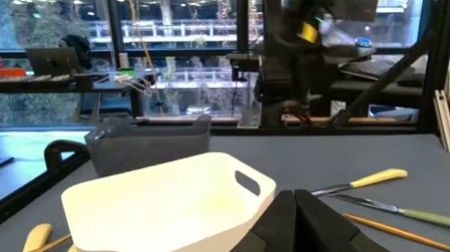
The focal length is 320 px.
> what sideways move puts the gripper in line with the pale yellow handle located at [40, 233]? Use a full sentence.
The lateral offset of the pale yellow handle located at [40, 233] from the gripper fingertips is 27.4 cm to the left.
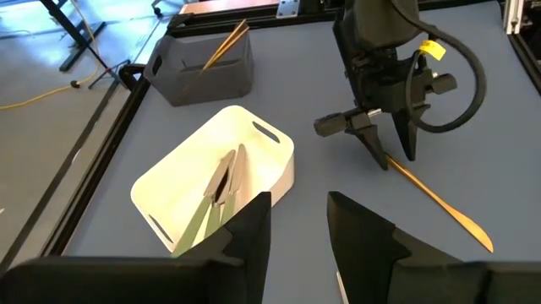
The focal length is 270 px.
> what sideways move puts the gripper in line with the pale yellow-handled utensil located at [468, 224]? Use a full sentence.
The lateral offset of the pale yellow-handled utensil located at [468, 224] from the gripper fingertips is 22.6 cm to the right.
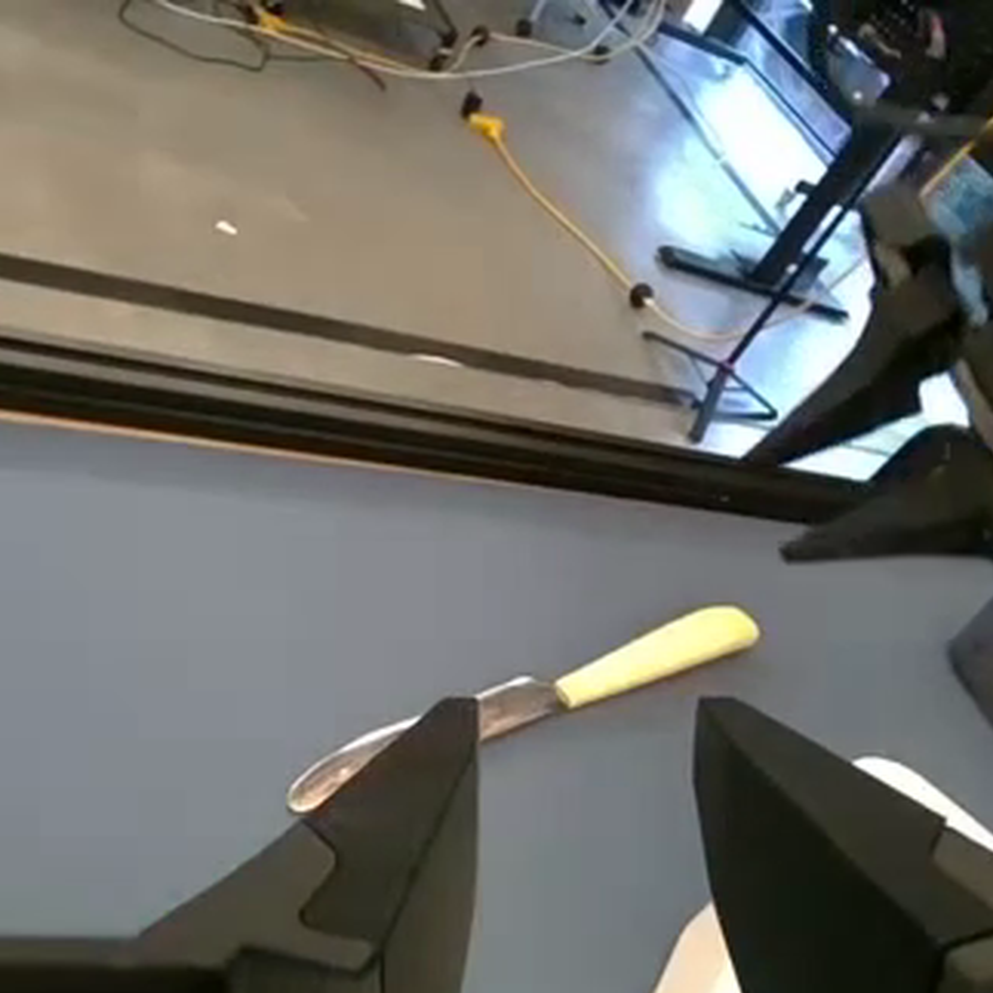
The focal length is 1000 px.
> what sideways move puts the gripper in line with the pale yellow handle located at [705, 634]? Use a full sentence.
The lateral offset of the pale yellow handle located at [705, 634] from the gripper fingertips is 7.2 cm to the right.
